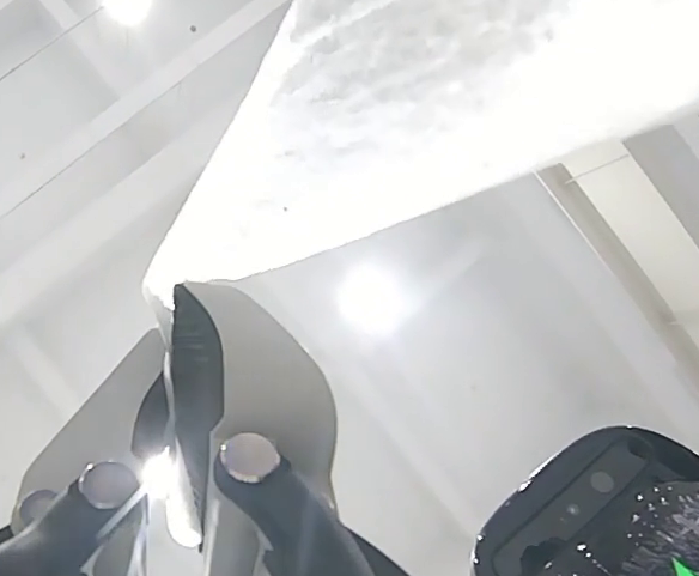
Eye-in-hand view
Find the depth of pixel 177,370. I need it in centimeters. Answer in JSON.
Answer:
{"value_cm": 10.1}
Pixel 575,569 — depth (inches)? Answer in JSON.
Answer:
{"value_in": 13.1}
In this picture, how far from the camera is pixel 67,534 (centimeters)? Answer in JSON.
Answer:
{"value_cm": 6.9}
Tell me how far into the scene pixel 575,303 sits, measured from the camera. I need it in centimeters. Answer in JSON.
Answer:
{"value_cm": 423.4}
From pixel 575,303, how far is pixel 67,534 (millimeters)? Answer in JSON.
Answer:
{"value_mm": 4424}
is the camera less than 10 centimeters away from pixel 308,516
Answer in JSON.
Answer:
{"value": true}
